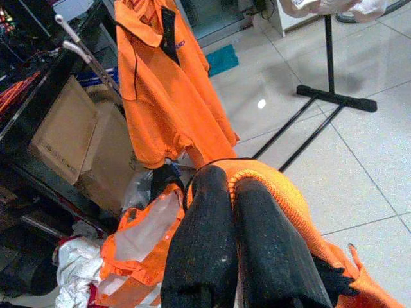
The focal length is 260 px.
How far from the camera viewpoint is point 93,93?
1160 mm

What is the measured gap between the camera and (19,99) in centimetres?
77.6

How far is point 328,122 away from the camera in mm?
1037

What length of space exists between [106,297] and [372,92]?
1.189m

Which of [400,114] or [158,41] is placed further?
[400,114]

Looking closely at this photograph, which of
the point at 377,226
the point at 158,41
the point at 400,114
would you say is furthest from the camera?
the point at 400,114

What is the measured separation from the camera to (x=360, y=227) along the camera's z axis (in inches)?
30.38

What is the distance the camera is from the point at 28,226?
0.965 metres

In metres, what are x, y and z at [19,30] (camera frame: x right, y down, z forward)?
(-0.676, -0.450, 0.937)

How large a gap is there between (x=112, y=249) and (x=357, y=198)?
77.0cm

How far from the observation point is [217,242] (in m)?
0.061

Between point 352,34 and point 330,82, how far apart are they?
48.3cm

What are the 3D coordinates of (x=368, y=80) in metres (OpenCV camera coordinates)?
(0.690, -0.319, 1.096)

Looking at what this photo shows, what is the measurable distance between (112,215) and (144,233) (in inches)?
9.67

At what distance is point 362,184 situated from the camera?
0.846 metres

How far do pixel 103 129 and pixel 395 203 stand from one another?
3.401ft

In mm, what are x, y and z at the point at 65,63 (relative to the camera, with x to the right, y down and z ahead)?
(-533, -348, 983)

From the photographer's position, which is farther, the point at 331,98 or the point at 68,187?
the point at 331,98

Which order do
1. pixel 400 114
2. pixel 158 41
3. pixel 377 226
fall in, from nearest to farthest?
1. pixel 158 41
2. pixel 377 226
3. pixel 400 114

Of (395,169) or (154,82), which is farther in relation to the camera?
(395,169)

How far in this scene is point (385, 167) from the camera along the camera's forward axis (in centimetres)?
85.0

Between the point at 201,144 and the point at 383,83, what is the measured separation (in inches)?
32.71

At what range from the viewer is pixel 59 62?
95.0 cm
